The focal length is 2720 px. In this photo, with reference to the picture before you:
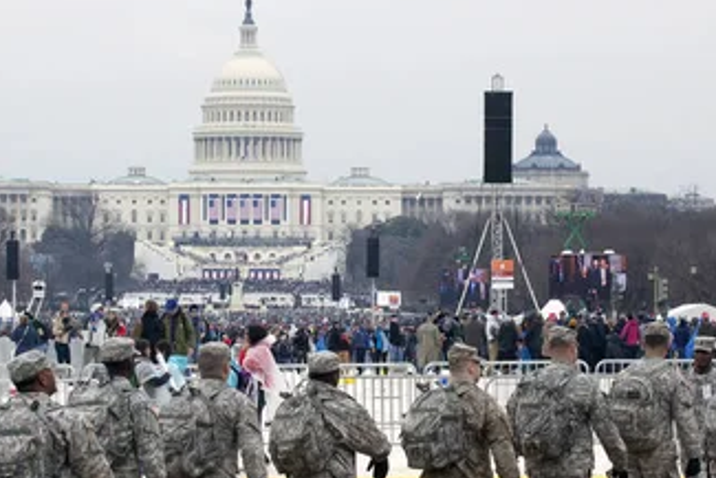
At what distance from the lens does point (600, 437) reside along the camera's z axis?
16.1 metres

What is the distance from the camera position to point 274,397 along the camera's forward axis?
27.5m

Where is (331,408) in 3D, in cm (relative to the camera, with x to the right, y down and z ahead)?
(-15, 93, 1493)

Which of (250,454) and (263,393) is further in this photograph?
(263,393)

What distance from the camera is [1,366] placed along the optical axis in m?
28.9

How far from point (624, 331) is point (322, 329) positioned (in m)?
13.9

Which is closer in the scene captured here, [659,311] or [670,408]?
[670,408]

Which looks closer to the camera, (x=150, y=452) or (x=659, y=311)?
(x=150, y=452)

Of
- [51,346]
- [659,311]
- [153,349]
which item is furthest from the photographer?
[659,311]

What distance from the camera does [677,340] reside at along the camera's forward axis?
43778 millimetres

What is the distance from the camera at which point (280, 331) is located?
51987 millimetres

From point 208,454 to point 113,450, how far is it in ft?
1.77

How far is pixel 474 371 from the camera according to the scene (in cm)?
1517

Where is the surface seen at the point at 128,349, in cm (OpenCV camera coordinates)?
(-121, 58, 1429)

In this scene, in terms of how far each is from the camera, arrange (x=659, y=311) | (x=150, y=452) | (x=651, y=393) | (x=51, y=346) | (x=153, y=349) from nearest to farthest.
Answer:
(x=150, y=452) < (x=651, y=393) < (x=153, y=349) < (x=51, y=346) < (x=659, y=311)

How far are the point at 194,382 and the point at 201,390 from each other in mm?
511

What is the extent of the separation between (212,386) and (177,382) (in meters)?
10.4

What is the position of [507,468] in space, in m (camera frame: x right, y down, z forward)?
(0.82, 1.26, 14.92)

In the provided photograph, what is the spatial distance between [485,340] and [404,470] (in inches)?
595

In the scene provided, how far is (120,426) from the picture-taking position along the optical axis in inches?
559

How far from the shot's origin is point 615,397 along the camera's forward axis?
1668 centimetres

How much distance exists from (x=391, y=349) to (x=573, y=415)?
109 feet

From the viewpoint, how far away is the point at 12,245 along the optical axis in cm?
6288
